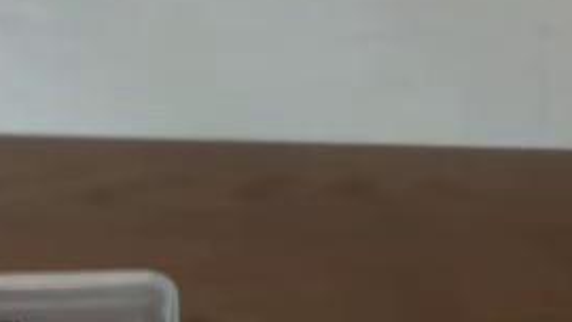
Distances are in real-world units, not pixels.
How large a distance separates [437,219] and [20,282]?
1.166 ft

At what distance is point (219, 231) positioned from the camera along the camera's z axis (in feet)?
1.861

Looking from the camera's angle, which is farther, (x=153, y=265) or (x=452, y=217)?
(x=452, y=217)

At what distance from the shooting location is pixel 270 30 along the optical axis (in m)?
0.641

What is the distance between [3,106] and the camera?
67.8 centimetres

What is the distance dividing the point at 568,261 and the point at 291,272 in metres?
0.225

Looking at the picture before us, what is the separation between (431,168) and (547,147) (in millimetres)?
144

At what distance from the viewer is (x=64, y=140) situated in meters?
0.689

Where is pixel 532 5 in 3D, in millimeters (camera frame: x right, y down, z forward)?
(236, -148, 631)

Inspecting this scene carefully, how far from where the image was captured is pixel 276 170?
65.4 cm

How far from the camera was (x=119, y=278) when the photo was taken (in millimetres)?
357

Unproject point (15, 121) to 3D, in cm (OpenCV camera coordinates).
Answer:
(-25.9, -3.9, 68.7)

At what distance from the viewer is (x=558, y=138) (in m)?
0.706

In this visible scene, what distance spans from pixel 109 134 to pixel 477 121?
0.371m

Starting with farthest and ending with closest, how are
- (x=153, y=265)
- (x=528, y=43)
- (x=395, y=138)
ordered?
(x=395, y=138)
(x=528, y=43)
(x=153, y=265)

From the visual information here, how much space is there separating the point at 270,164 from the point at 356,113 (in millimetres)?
102

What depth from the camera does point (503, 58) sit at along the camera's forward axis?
25.93 inches

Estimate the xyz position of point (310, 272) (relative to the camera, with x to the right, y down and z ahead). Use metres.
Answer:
(0.020, 0.084, 0.527)

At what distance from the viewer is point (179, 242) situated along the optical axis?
55.5 centimetres

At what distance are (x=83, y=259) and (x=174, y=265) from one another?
6.8 centimetres

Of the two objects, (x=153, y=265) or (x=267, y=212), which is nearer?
(x=153, y=265)

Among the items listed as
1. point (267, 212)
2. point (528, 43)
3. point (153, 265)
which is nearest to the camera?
point (153, 265)

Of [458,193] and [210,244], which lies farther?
[458,193]
